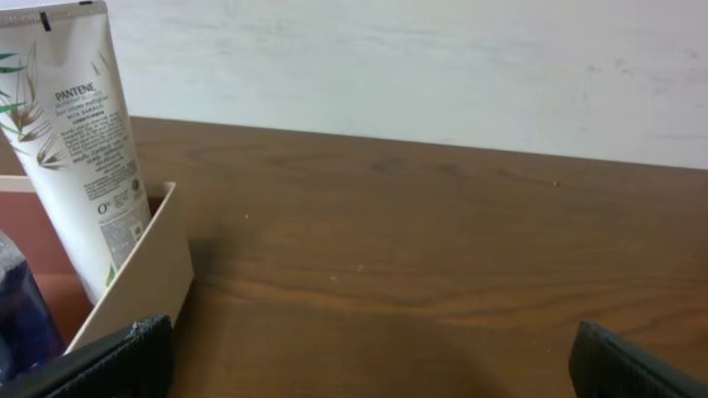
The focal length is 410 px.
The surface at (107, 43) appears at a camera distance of 9.2 in.
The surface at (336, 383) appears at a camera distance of 10.6 in.
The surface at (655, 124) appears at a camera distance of 22.3 in.
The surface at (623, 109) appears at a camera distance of 22.0 in.
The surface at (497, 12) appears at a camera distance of 20.1 in.
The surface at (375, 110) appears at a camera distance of 23.3 in.
